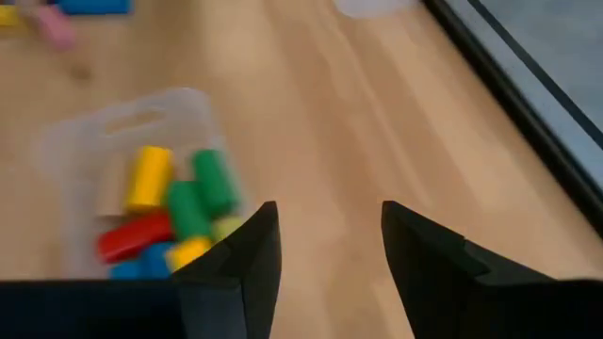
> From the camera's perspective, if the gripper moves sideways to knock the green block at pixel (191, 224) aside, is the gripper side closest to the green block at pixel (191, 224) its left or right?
Left
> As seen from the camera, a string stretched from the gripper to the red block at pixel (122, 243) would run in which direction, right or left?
Left
